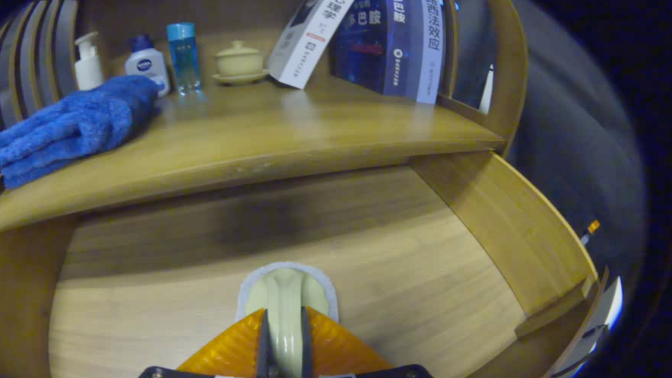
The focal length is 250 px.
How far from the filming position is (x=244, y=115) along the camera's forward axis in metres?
0.191

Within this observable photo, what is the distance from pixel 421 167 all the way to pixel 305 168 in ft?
0.801

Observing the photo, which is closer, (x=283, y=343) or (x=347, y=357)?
(x=347, y=357)

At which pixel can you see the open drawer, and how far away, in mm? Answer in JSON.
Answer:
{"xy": [160, 292], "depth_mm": 156}

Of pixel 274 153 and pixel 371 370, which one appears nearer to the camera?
pixel 371 370

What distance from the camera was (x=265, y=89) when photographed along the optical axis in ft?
0.941

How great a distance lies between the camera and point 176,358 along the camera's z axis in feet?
0.366

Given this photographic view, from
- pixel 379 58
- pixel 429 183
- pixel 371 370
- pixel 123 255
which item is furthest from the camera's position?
pixel 429 183

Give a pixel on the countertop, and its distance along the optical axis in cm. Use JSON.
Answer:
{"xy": [281, 140], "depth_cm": 15.1}

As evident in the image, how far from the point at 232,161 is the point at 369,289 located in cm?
15.7

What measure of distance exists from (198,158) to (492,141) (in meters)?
0.264

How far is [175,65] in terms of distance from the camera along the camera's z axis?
26.0cm

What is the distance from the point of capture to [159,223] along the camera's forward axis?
22.1cm

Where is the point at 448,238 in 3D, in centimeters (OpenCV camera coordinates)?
(12.9, 5.8, 25.5)

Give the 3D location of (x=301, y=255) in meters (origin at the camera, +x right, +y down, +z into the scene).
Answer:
(-0.030, 0.068, 0.215)

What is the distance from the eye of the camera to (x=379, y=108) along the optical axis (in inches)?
9.34

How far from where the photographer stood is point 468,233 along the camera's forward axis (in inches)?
10.39

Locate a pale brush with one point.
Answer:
(287, 296)

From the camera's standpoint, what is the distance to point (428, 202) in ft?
0.989

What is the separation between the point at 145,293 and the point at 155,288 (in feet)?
0.038
